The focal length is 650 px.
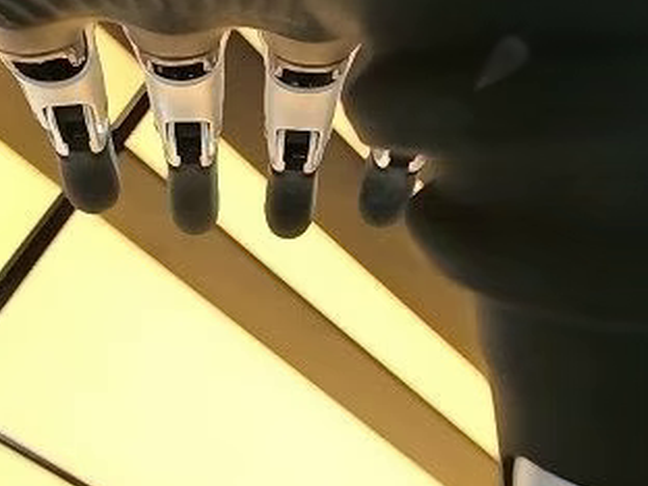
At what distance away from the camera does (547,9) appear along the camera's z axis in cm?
6.0

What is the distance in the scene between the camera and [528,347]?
6.1cm

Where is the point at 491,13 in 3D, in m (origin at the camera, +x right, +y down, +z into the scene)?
(0.013, -0.019, 0.061)

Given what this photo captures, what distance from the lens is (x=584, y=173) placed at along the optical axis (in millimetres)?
61

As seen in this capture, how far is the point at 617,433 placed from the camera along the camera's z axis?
0.064 meters

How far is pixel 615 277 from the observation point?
5.6 centimetres

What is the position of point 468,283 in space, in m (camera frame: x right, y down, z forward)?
(0.013, 0.004, 0.063)

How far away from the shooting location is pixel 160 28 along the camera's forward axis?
0.080 metres

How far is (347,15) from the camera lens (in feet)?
0.219

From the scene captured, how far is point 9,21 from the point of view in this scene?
0.090 m

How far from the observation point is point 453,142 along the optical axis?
6.6cm

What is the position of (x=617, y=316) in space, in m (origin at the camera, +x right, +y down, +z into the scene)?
(0.024, 0.006, 0.058)
